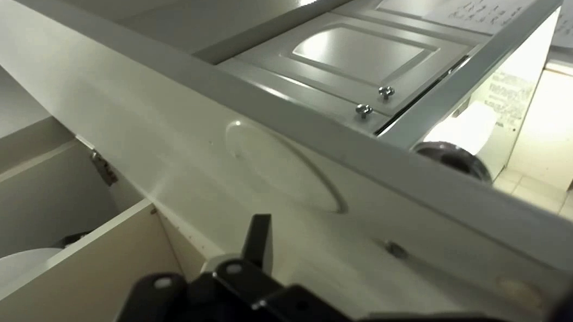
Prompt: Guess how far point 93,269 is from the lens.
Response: Approx. 628 mm

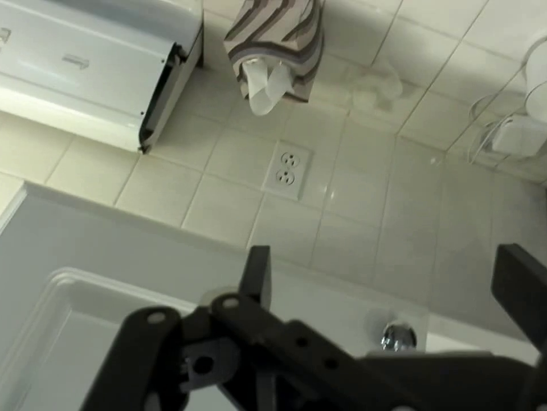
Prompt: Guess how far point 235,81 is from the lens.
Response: Approx. 795 mm

